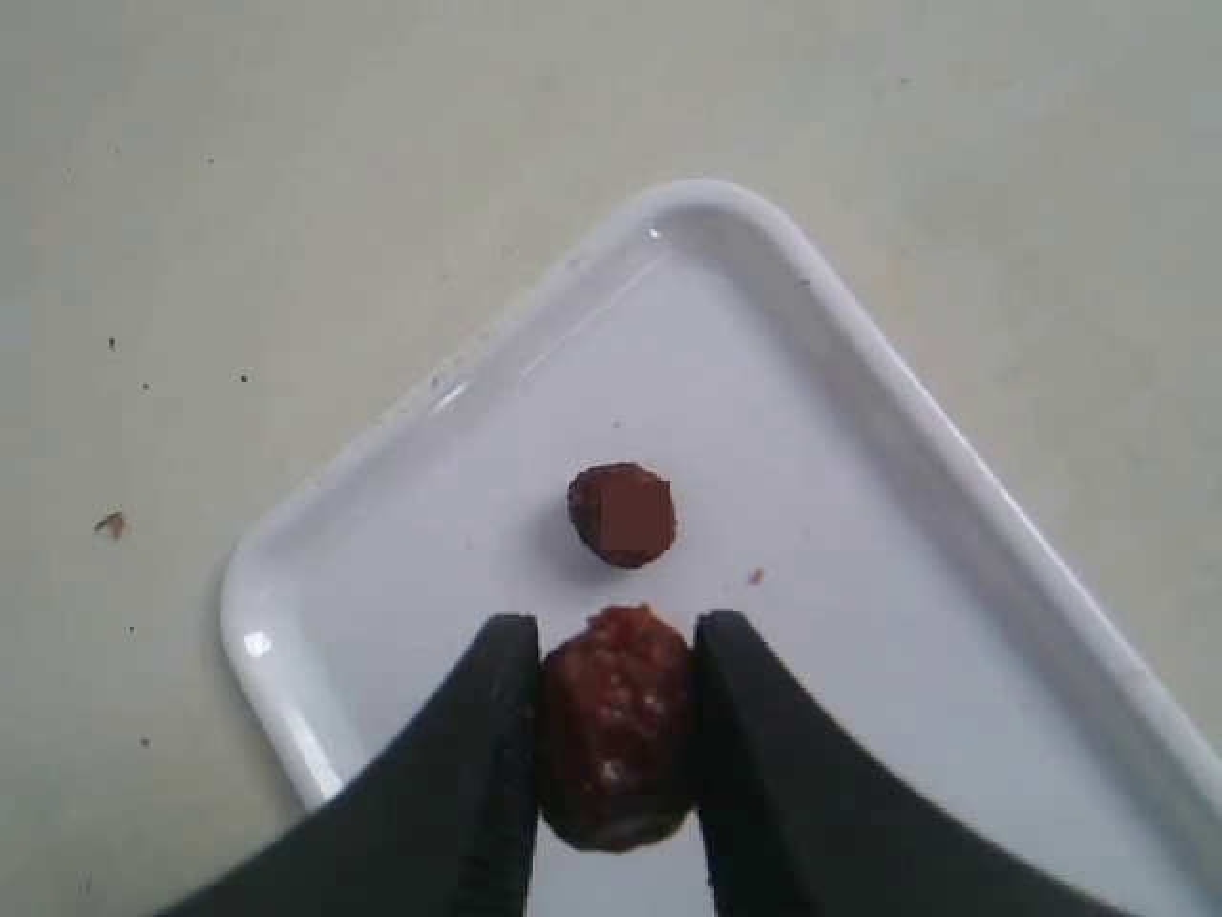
- distance camera to the wrinkled reddish-brown date at <617, 682>: 10.3 cm
- the wrinkled reddish-brown date at <617, 682> physical width: 1.7 cm
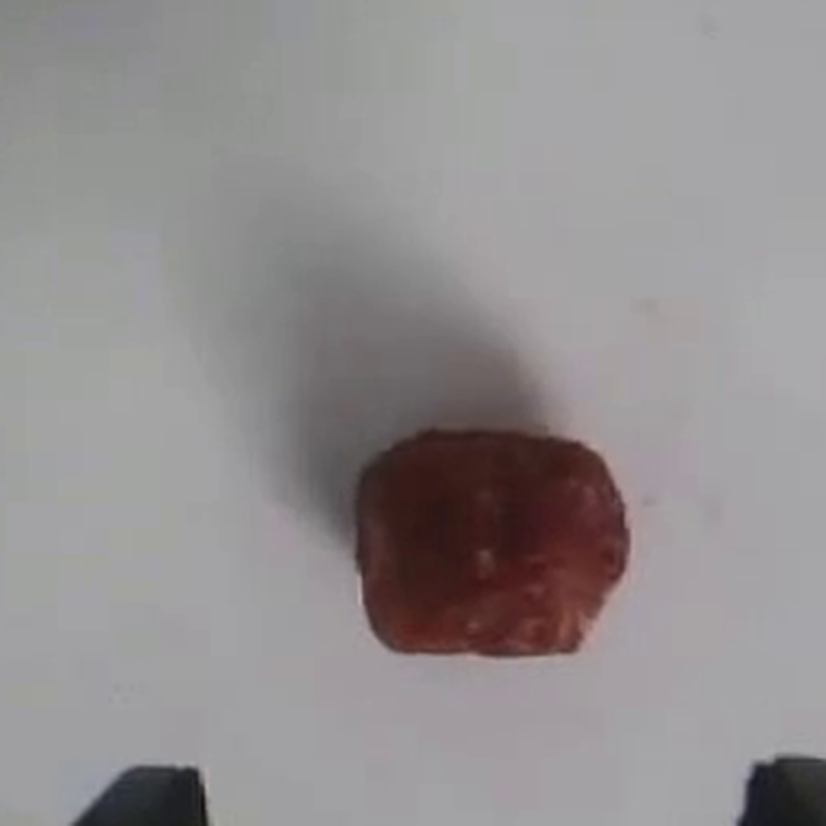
- distance camera to the wrinkled reddish-brown date at <491, 536>: 15.6 cm
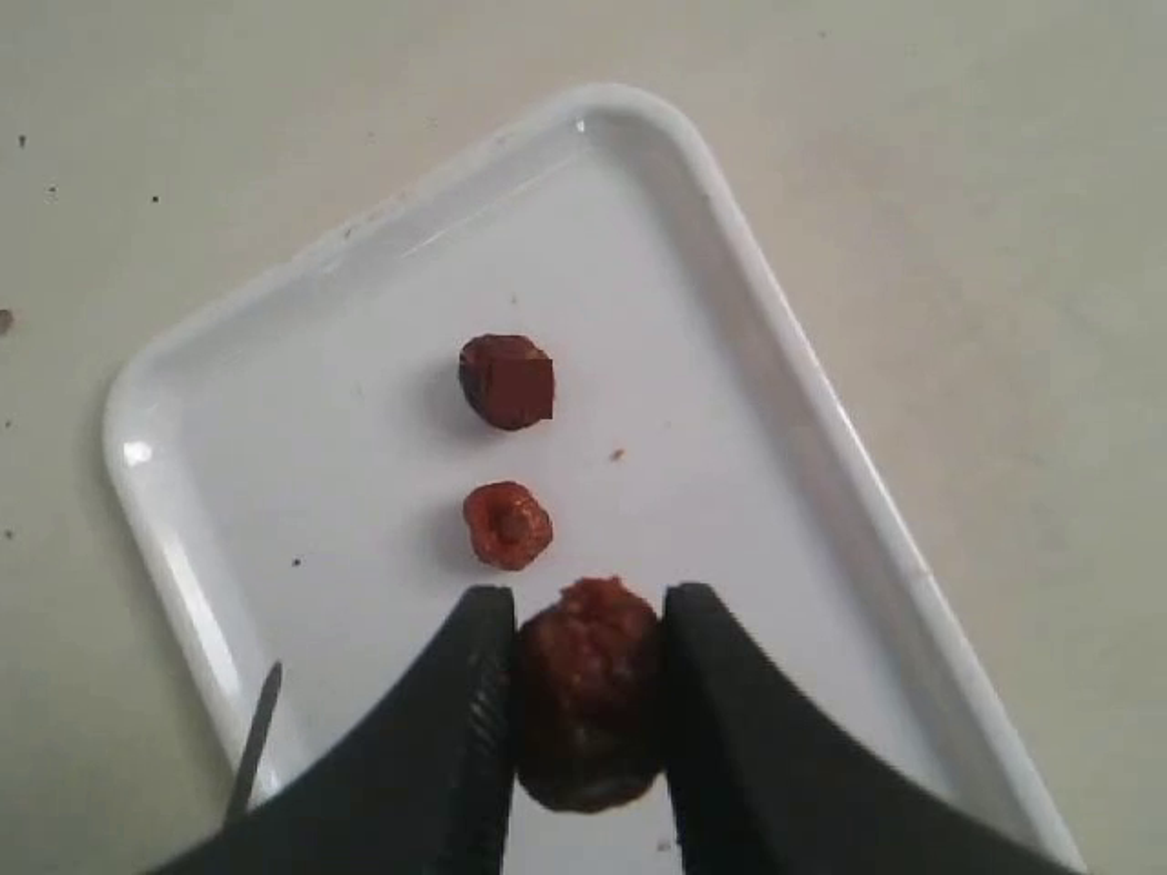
- distance camera to the wrinkled reddish-brown date at <507, 524>: 23.3 cm
